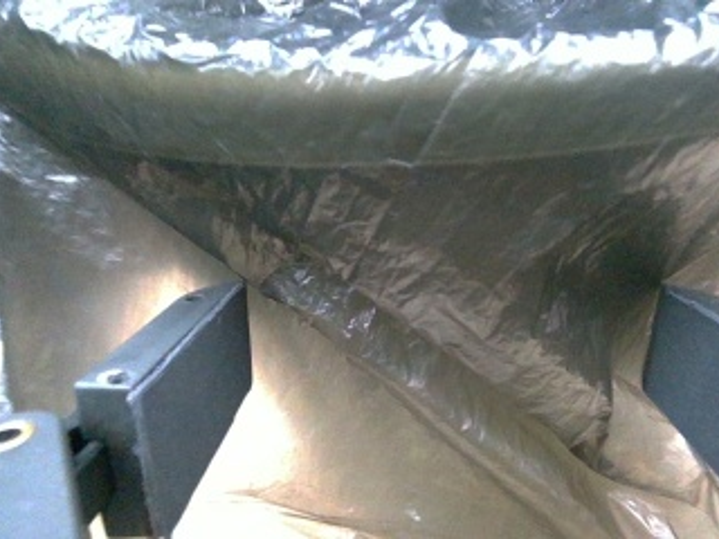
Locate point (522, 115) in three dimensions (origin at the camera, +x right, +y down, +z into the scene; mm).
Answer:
(25, -24, 74)

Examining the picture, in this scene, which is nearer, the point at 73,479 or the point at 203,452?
the point at 73,479

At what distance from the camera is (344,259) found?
10.3 centimetres

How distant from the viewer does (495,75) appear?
71mm

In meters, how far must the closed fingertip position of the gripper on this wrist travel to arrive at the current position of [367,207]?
0.032

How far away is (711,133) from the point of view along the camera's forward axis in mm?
74

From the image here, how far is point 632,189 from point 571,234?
0.013 m

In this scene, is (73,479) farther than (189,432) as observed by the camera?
No

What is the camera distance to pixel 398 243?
9.7 centimetres

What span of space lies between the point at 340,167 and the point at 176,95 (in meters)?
0.030

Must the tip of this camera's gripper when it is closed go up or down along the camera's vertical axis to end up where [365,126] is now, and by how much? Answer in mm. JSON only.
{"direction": "up", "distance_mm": 30}

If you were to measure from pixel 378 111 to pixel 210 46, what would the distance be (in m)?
0.030

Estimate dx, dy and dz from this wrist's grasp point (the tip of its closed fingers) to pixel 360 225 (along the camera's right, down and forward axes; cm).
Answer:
(-1.8, -1.5, -1.7)

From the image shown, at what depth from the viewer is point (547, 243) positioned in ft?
0.302

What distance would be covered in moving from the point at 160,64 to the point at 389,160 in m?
0.041

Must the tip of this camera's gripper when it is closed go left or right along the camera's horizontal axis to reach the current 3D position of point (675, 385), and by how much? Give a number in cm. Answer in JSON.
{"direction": "right", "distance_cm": 4.4}

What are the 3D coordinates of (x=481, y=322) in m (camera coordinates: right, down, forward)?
(0.029, 0.012, 0.113)

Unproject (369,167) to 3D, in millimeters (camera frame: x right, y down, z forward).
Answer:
(2, -18, 85)

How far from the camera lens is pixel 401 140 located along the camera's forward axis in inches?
3.12

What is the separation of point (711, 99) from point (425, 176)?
4.6 centimetres

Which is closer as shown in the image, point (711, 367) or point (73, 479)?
point (73, 479)

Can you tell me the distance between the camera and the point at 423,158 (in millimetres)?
81

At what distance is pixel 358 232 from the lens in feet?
0.313

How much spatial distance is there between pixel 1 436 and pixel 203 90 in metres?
0.057

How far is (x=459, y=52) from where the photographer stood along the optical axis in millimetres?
72
